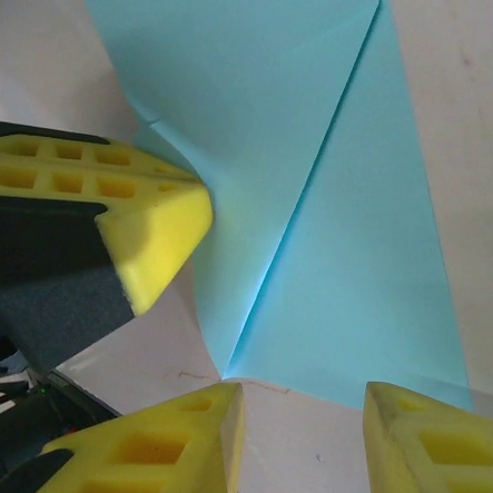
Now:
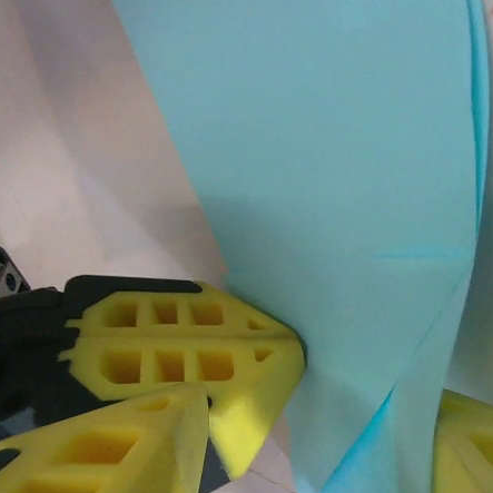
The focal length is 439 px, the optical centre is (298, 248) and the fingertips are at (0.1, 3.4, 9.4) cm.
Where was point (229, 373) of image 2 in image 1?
[129, 194]
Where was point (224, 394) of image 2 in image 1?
[119, 204]
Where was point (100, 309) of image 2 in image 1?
out of view
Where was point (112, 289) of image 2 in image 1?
[14, 131]
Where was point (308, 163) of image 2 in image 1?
out of view
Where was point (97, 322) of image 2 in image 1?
out of view
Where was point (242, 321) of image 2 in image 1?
[148, 166]
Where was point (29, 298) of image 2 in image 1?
out of view
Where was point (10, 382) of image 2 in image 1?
out of view
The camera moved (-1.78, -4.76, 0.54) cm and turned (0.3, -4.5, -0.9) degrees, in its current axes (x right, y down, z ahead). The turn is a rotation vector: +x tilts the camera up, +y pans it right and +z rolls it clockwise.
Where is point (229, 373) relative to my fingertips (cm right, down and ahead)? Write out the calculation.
In image 1: (129, 194)
Lens distortion: small
With the camera's turn undone = (129, 194) rotated by (-0.3, 4.5, 0.9) degrees = (168, 195)
Disparity in y = 195 - 373 = -178 px
Pixels from centre = 195 - 248 = -53 px
Depth = (focal length · move down - pixels from centre · move ahead) / disparity = (439 · (-4.76) - (-53) · 0.54) / (-178) = (-2089.64 - (-28.62)) / (-178) = -2061.02 / (-178) = 11.6 cm
Right of the camera = (x - centre x) · depth / focal length = (229 - 298) · 11.6 / 439 = -1.8 cm
Down from the camera = (y - centre y) · depth / focal length = (373 - 248) · 11.6 / 439 = 3.3 cm
From the fingertips = (right, down, depth) - fingertips = (-1.8, 3.3, 11.6) - (0.1, 3.4, 9.4) = (-1.9, -0.1, 2.2) cm
Between the fingers? no
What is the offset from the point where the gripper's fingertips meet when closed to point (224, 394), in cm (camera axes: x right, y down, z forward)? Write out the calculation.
In image 1: (119, 204)
Lens distortion: small
With the camera's turn undone = (119, 204) rotated by (-0.3, 4.5, 0.9) degrees = (159, 205)
Disparity in y = 205 - 394 = -189 px
Pixels from centre = 205 - 248 = -43 px
Depth = (focal length · move down - pixels from centre · move ahead) / disparity = (439 · (-4.76) - (-43) · 0.54) / (-189) = (-2089.64 - (-23.22)) / (-189) = -2066.42 / (-189) = 10.9 cm
Right of the camera = (x - centre x) · depth / focal length = (224 - 298) · 10.9 / 439 = -1.8 cm
Down from the camera = (y - centre y) · depth / focal length = (394 - 248) · 10.9 / 439 = 3.6 cm
From the fingertips = (right, down, depth) - fingertips = (-1.8, 3.6, 10.9) - (0.1, 3.4, 9.4) = (-1.9, 0.2, 1.5) cm
Between the fingers? maybe
